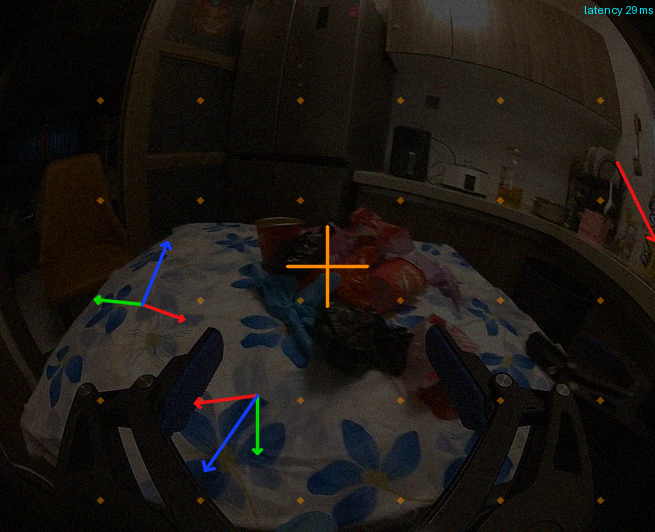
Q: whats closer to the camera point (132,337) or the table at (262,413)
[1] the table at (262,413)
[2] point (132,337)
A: 1
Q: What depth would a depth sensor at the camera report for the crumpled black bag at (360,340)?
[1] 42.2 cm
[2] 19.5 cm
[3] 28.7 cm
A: 2
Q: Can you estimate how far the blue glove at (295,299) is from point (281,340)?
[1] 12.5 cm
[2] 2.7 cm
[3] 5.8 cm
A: 3
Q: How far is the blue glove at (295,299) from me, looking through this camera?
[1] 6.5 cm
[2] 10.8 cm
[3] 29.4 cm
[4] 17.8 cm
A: 3
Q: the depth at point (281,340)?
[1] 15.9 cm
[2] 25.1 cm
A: 2
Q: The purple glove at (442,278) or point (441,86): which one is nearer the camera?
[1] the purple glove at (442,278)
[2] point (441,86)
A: 1
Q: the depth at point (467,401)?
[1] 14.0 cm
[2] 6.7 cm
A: 2
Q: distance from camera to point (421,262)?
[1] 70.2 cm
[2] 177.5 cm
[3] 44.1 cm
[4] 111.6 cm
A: 3
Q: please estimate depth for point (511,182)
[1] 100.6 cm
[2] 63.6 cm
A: 1
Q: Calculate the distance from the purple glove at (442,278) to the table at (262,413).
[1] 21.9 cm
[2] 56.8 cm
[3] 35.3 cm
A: 3
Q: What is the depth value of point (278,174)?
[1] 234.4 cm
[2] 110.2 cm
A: 2
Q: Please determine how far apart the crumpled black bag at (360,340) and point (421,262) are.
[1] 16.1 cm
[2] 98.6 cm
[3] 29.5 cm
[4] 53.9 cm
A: 3
